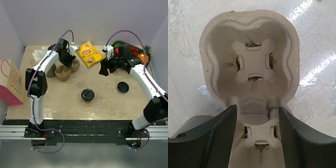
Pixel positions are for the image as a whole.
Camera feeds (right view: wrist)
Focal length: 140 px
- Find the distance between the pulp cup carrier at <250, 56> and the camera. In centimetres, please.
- It's about 18.7 centimetres away.
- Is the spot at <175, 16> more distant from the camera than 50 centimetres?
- nope
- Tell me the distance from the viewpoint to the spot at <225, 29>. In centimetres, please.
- 14.7 centimetres or so.
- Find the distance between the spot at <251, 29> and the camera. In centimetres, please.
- Its depth is about 14.3 centimetres.
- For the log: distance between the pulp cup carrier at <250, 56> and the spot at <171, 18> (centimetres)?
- They're about 13.8 centimetres apart.
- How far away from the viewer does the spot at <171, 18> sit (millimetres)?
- About 218 millimetres from the camera.
